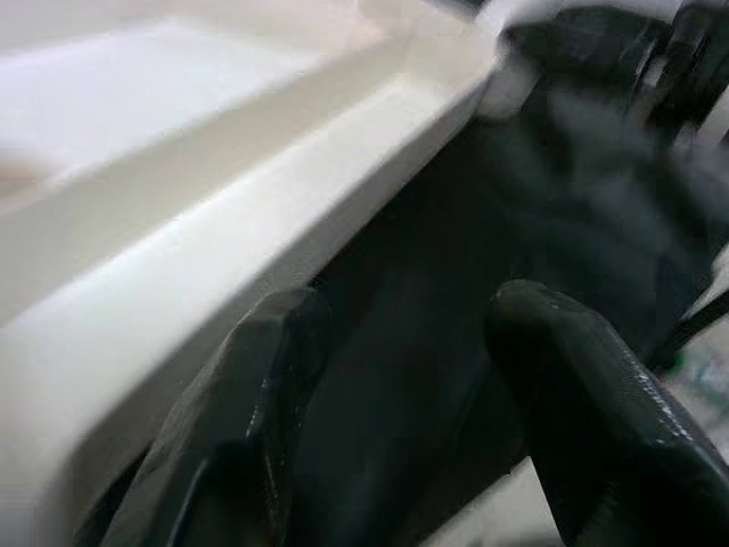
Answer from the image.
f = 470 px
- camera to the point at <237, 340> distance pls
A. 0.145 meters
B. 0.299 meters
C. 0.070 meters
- C. 0.070 meters
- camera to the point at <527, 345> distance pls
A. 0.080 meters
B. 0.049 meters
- A. 0.080 meters
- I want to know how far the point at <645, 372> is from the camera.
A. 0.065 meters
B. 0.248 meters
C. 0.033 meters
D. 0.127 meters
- A. 0.065 meters
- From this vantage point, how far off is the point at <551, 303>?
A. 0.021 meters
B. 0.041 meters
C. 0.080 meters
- C. 0.080 meters
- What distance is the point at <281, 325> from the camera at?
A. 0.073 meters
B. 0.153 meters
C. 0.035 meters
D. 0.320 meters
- A. 0.073 meters
